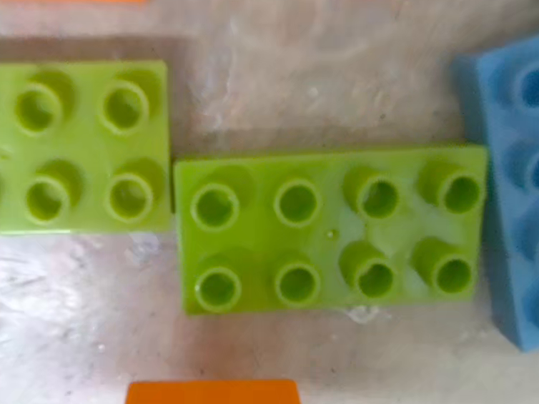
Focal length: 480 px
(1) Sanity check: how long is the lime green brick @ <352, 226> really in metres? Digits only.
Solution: 0.062
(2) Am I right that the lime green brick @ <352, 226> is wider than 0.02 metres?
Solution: Yes
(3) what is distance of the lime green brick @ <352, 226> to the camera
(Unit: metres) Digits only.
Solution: 0.100
